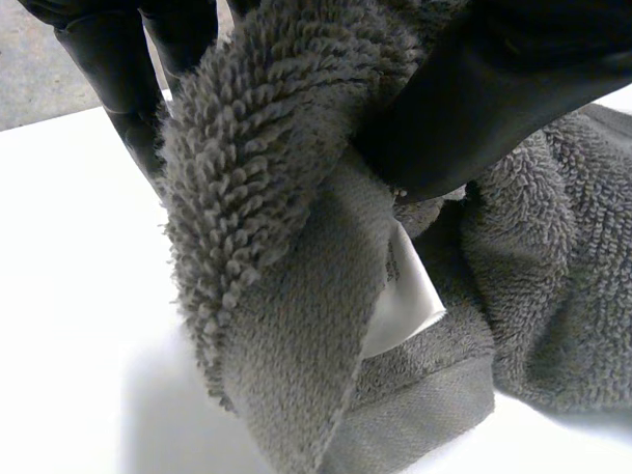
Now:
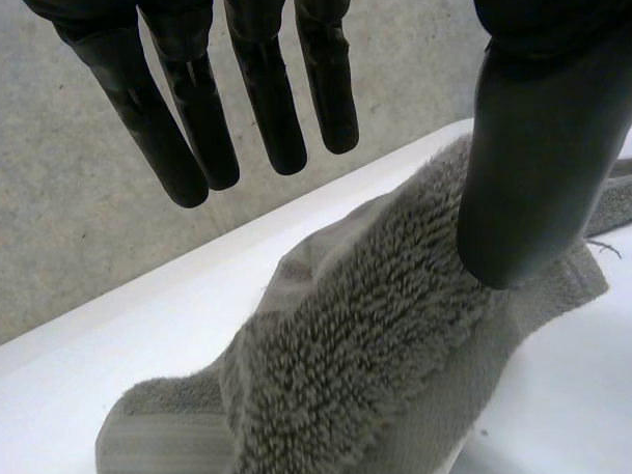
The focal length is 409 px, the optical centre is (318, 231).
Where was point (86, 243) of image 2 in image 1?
[2, 62]
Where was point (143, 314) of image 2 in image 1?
[63, 157]
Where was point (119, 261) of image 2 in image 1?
[44, 94]
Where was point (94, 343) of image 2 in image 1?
[4, 177]
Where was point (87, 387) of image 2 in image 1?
out of view
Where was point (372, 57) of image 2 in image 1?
out of view
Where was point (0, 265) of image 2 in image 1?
out of view
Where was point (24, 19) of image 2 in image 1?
out of view
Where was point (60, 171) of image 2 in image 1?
out of view
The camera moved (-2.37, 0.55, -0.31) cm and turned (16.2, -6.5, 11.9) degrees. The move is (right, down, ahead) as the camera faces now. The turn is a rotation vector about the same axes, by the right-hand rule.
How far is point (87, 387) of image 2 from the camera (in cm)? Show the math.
Same point in image 1: out of view, so can't triangulate
Estimated depth ≈ 38.6 cm
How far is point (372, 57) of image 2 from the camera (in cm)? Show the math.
Same point in image 1: out of view, so can't triangulate
Estimated depth ≈ 86.0 cm
